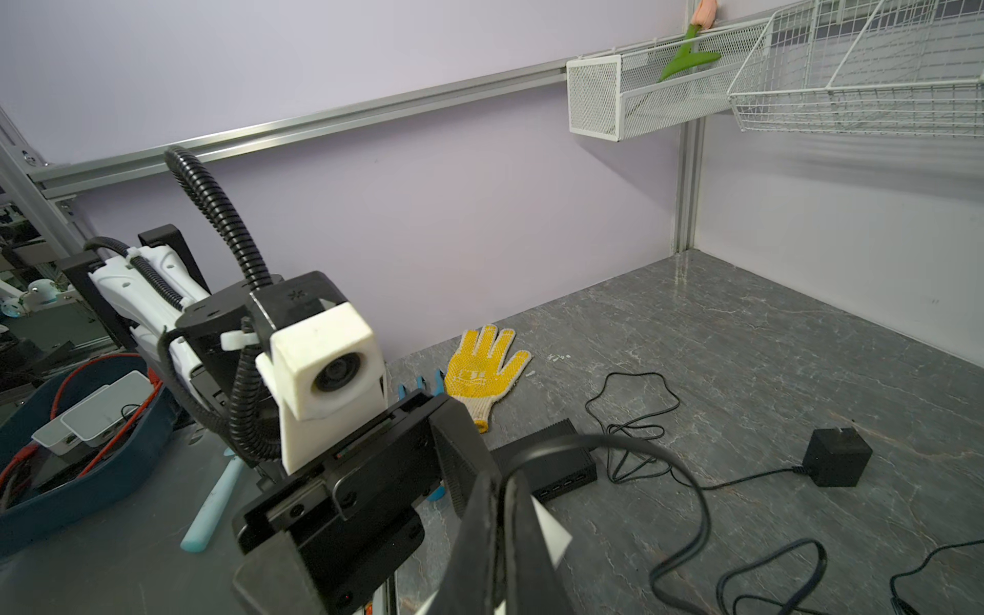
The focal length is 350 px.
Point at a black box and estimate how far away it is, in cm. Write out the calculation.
Pixel: (838, 453)
Edges: (837, 429), (837, 486)
Apparent size = 486 - 429 = 57 px
Actual size ≈ 5.4 cm
Distance from the camera = focal length · actual size / apparent size = 350 · 5.4 / 57 = 33.2 cm
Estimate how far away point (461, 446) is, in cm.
16.9
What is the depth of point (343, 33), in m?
0.476
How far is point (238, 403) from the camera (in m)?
0.159
